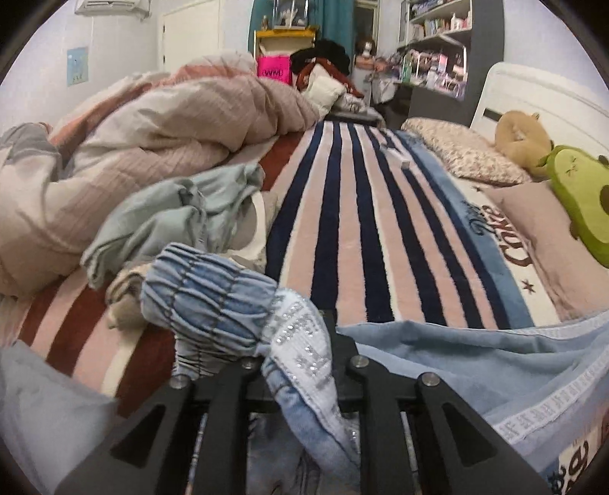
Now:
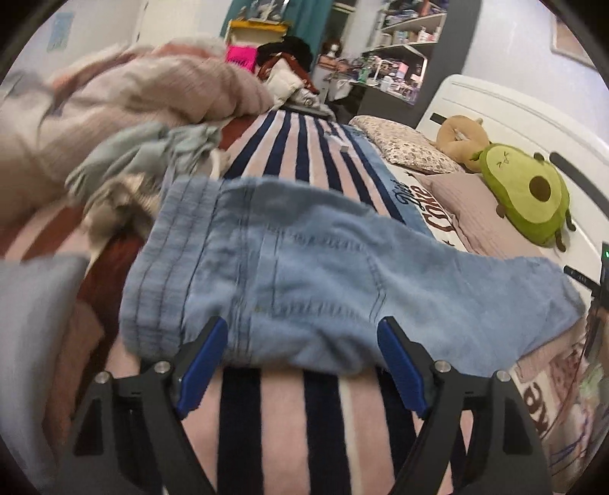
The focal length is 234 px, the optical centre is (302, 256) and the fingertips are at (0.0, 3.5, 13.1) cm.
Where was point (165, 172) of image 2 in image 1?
[193, 246]
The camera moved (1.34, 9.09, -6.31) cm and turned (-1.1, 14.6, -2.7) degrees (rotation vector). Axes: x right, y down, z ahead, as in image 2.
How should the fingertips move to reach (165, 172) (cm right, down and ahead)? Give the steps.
Match in image 1: (193, 246)
Lens distortion: too large to triangulate
Depth by eye: about 24.8 cm
Right of the camera: about -17.6 cm
Down from the camera: about -10.8 cm
From the fingertips = (right, down, depth) - fingertips = (-17.6, -10.8, 24.8) - (0.0, 3.5, 13.1) = (-17.6, -14.3, 11.7) cm
Would the fingertips close on that exact spot? no
